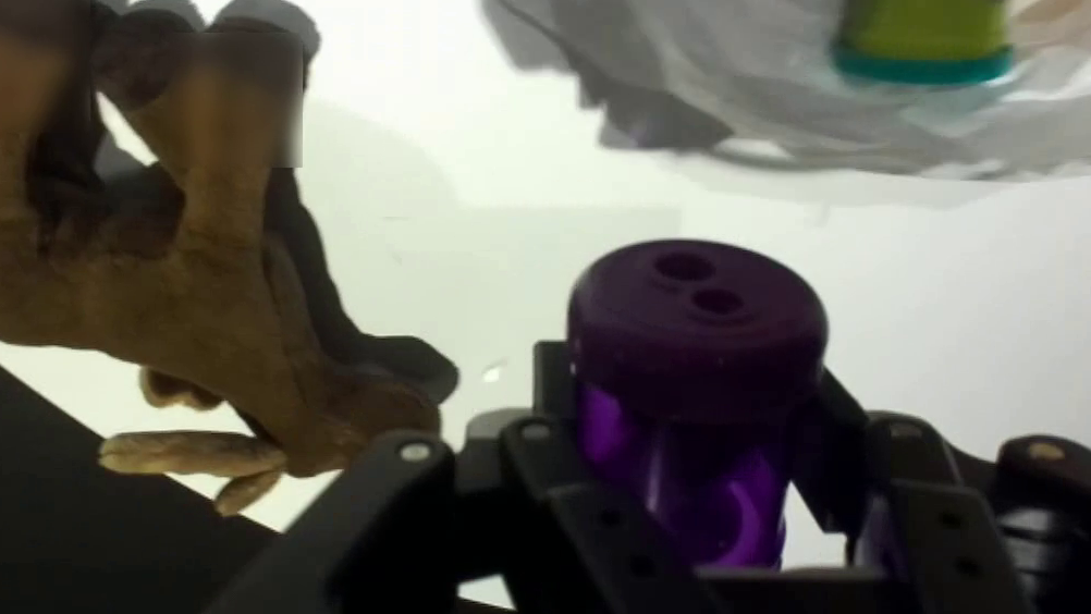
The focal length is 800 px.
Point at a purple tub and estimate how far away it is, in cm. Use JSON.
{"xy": [699, 397], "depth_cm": 12.7}
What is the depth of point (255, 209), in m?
0.25
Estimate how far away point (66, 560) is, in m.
1.54
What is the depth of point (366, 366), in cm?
33.2
